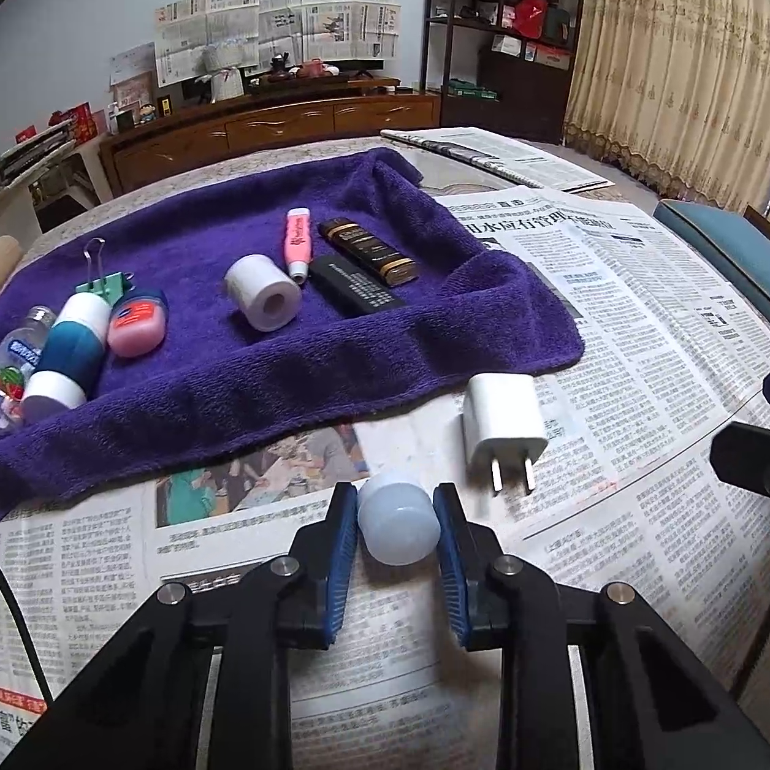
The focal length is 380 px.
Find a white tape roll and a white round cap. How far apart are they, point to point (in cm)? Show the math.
White tape roll: pixel (268, 298), depth ≈ 16.2 cm
White round cap: pixel (398, 522), depth ≈ 10.1 cm
Gap across the image ≈ 10.0 cm
Depth gap = 16.2 - 10.1 = 6.1 cm
Straight-line distance = √(gap across the image² + depth gap²) = √(10.0² + 6.1²) = 11.7 cm
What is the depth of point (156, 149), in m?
1.274
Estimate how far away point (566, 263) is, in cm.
23.6
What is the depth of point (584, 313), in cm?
20.2
